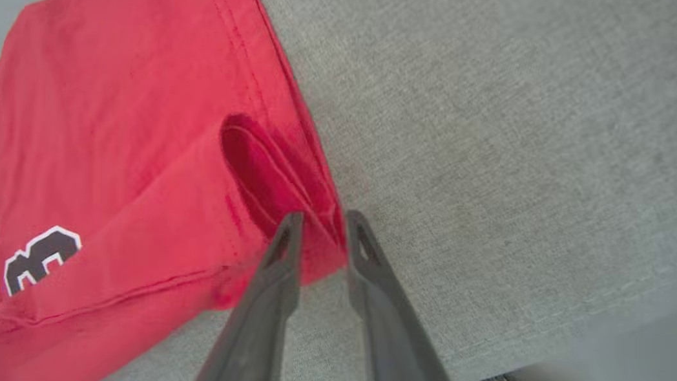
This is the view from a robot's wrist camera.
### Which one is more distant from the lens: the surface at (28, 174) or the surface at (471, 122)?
The surface at (28, 174).

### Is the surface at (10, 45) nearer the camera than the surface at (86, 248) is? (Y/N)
N.

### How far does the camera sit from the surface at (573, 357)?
11.0 centimeters.

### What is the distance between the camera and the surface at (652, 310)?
10.2 centimeters.

